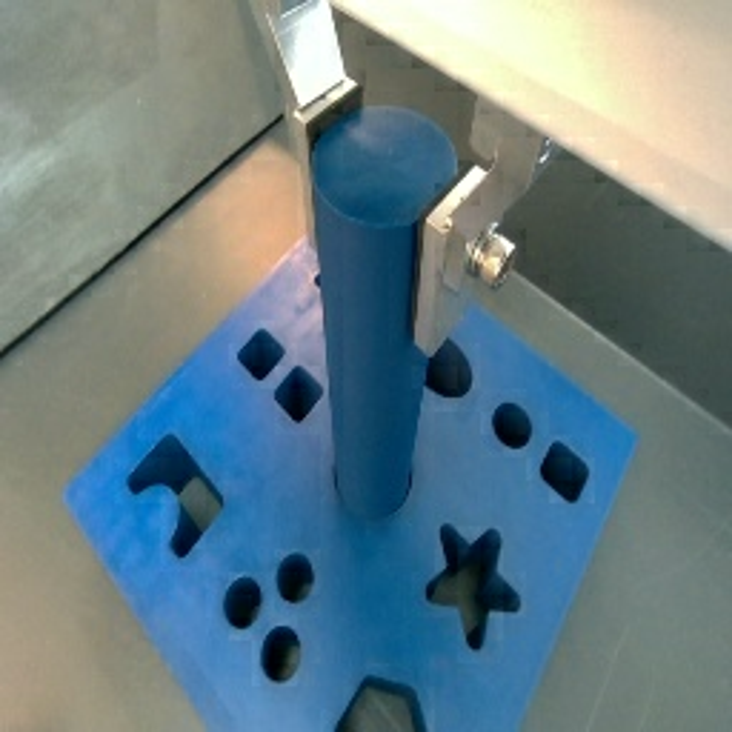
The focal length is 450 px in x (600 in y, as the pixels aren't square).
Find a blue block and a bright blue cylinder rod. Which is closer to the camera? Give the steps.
Blue block: at (227, 601), depth ~ 21.8 cm
Bright blue cylinder rod: at (378, 172), depth ~ 11.7 cm
Comparison: 11.7 < 21.8
Closer to the camera: bright blue cylinder rod
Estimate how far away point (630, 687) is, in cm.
24.5
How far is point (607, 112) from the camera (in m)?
0.070
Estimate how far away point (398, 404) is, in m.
0.158
